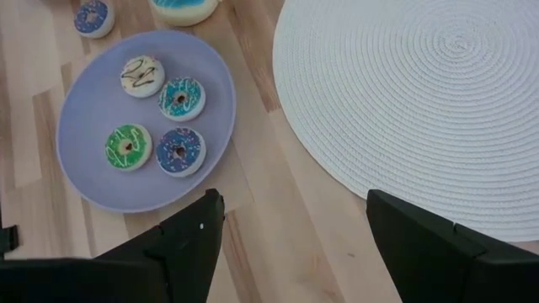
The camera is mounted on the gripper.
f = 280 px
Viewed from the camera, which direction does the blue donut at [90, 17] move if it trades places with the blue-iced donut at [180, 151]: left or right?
Right

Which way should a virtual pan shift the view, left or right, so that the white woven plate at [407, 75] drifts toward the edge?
Left

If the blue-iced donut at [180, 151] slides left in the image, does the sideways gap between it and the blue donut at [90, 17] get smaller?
Yes

